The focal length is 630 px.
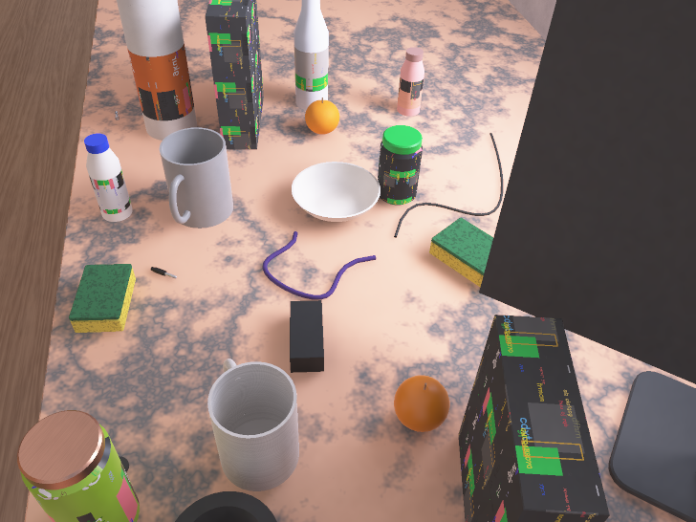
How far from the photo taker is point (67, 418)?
540 millimetres

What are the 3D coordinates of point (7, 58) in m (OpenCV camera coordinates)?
(-1.337, -0.794, 2.470)

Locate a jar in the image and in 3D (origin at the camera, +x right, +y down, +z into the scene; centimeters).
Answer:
(78, 478), at (-21.8, 17.6, 51.1)

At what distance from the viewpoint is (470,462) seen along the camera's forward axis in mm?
624

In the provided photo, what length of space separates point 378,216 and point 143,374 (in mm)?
411

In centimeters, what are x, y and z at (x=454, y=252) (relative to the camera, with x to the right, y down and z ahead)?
(14.7, -1.1, 86.6)

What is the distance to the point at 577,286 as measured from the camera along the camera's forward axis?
0.630 metres

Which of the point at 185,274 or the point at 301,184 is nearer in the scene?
the point at 185,274

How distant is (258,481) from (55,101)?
80.72 inches

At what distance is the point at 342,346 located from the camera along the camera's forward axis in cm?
78.6

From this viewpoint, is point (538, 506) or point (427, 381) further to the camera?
point (427, 381)

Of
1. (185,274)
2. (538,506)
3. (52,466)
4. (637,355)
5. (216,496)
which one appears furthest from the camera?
(185,274)

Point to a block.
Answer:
[306,337]

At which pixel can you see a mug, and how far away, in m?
[197, 181], 0.869 m

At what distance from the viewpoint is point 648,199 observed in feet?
1.751

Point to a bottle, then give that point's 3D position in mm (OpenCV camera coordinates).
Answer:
[411,82], at (113, -316, 1113)

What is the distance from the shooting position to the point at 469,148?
109.4cm

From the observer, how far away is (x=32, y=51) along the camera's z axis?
2.520 meters

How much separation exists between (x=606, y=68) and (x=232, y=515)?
0.517m

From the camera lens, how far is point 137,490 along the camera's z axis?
25.55 inches

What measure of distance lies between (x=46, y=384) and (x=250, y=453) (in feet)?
0.972
